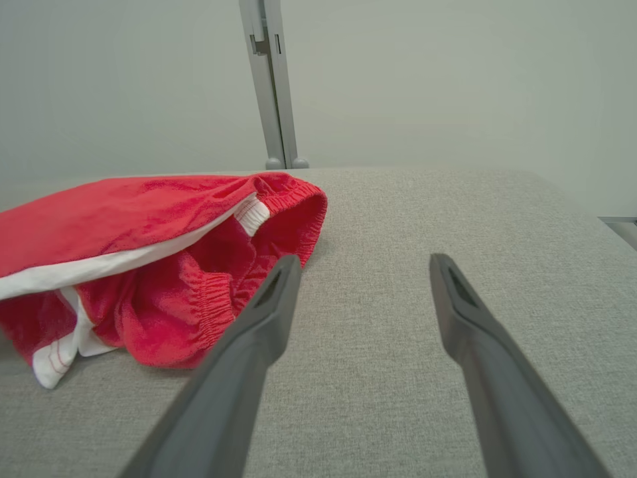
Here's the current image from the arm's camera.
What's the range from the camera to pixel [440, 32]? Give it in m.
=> approx. 0.625 meters
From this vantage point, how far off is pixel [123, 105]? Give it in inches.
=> approx. 30.2 inches
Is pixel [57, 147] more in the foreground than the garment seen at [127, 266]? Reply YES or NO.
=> NO
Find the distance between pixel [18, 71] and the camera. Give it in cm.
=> approx. 73.2 centimeters
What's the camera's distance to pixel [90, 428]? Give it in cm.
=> approx. 20.4 centimeters
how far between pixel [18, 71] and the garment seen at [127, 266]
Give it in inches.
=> approx. 32.7 inches
